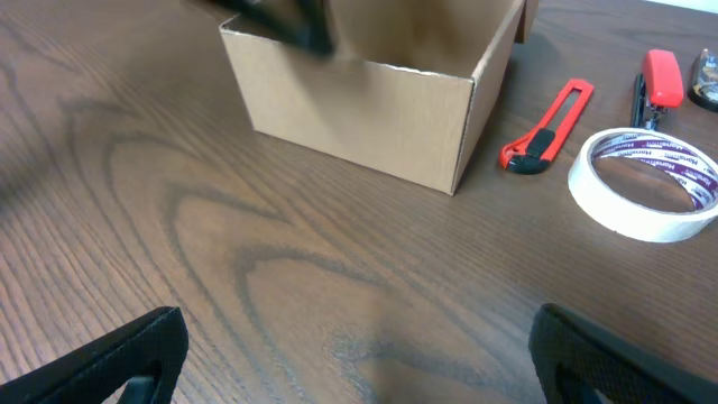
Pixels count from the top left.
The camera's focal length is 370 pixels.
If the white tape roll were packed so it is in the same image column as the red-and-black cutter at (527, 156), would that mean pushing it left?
Yes.
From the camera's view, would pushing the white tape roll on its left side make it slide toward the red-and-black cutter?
No.
